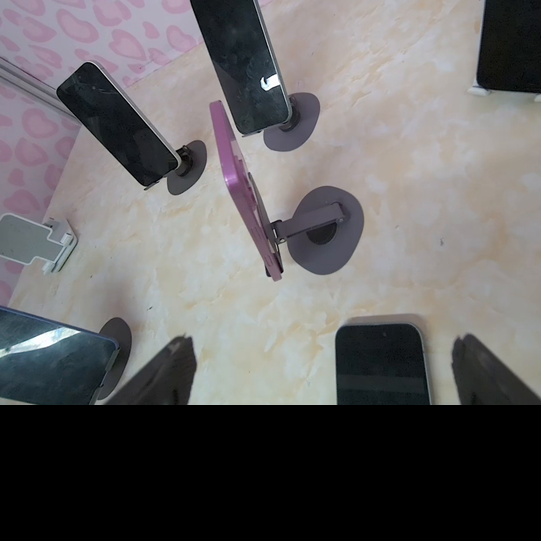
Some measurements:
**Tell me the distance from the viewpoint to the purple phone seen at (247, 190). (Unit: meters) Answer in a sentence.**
The distance from the camera to the purple phone seen at (247, 190) comes out to 0.176 m.

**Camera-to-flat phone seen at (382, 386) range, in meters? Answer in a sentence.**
The distance from the camera to the flat phone seen at (382, 386) comes out to 0.218 m.

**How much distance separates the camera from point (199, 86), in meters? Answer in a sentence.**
Looking through the camera, point (199, 86) is about 0.562 m away.

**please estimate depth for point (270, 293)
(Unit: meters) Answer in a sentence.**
In this image, the depth of point (270, 293) is roughly 0.316 m.

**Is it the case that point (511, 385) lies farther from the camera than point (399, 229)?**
No

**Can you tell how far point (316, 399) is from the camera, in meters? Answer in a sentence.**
Point (316, 399) appears at a camera distance of 0.254 m.

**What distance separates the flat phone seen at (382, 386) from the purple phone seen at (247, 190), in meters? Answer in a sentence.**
The actual distance between the flat phone seen at (382, 386) and the purple phone seen at (247, 190) is close to 0.168 m.

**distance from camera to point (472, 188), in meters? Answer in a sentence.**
Point (472, 188) has a depth from the camera of 0.226 m.

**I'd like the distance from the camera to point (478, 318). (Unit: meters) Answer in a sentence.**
Seen from the camera, point (478, 318) lies at a depth of 0.199 m.

